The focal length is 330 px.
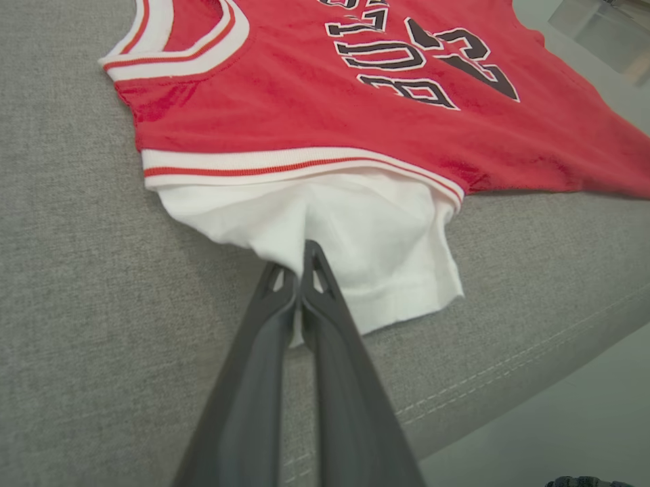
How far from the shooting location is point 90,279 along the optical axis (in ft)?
0.351

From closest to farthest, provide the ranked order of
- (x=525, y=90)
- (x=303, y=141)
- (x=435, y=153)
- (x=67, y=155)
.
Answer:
(x=67, y=155) < (x=303, y=141) < (x=435, y=153) < (x=525, y=90)

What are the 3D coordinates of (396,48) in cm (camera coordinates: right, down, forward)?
(4.9, -13.5, 22.9)

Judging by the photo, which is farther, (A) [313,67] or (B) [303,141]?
(A) [313,67]

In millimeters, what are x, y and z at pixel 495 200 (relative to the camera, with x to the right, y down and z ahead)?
(99, -25, 205)

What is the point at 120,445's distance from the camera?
0.097 meters

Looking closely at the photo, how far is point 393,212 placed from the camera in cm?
14.9

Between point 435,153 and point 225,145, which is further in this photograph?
point 435,153

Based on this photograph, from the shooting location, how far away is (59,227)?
0.358 feet

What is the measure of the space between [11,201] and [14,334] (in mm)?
50

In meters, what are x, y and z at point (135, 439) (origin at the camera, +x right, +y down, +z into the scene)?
(-0.060, 0.063, 0.099)

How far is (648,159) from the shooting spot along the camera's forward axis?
0.284 meters

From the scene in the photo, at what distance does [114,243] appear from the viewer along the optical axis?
0.376 ft

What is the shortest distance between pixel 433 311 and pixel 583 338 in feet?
0.420

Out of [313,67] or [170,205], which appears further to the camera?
[313,67]

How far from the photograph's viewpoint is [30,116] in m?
0.123

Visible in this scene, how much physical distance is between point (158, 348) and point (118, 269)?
3.2cm

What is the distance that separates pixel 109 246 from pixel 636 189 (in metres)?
0.350

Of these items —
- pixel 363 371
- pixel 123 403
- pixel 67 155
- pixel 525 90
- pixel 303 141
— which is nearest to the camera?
pixel 363 371

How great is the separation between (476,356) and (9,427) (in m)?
0.185

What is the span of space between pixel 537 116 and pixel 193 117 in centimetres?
23.4

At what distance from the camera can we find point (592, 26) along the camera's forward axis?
256.7 centimetres

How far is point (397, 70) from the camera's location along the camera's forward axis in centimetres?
22.5
